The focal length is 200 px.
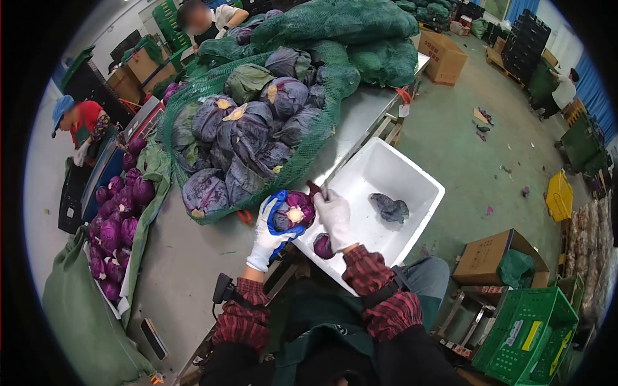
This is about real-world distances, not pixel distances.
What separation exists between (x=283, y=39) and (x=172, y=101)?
435mm

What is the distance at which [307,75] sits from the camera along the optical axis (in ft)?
1.765

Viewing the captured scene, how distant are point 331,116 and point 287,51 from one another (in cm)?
26.3

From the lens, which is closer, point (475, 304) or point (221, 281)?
point (221, 281)

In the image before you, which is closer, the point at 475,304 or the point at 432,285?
the point at 432,285

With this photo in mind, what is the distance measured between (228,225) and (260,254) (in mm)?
198

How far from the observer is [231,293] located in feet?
1.174

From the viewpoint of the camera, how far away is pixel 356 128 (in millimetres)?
608

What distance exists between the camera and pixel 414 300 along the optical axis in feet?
1.049

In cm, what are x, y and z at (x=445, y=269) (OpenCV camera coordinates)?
(35.6, 20.0, 49.1)

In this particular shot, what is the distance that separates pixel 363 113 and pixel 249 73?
398mm

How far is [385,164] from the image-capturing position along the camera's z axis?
35.95 inches

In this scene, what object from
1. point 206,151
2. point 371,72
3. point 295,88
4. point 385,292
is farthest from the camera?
point 371,72

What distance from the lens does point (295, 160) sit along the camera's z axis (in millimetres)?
472

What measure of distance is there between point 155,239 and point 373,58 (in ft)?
3.462

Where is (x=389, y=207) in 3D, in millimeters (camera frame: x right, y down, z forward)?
(330, 22, 1011)

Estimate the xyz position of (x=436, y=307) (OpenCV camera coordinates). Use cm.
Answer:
(32.0, 30.5, 45.3)

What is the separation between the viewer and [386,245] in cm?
98.3

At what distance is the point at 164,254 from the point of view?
0.505 meters

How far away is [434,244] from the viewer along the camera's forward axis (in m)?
1.297

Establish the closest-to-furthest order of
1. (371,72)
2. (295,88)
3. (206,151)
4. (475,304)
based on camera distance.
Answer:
(295,88)
(206,151)
(371,72)
(475,304)

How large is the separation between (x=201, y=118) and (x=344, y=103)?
484 mm

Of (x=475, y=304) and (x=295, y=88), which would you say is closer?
(x=295, y=88)
